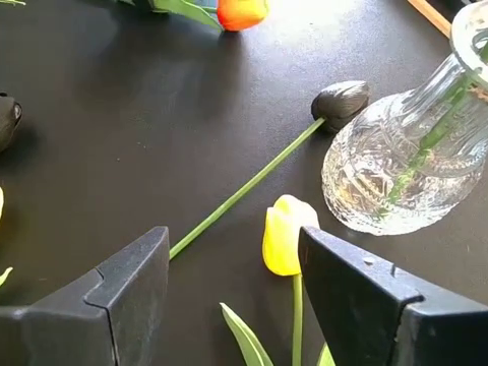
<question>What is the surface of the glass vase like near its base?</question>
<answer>It has a bumpy, textured pattern in the clear glass.</answer>
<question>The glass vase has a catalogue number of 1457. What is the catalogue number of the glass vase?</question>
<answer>1457</answer>
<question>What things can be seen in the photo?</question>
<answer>There are artificial-looking tulips in yellow, orange and black, a clear glass vase and a dark gripper on a dark tabletop.</answer>
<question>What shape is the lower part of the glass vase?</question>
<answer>The lower part of the vase is rounded and bulbous.</answer>
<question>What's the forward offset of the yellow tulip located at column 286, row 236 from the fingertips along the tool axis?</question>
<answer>7.4 cm ahead.</answer>
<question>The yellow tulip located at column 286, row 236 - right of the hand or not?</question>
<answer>yes</answer>
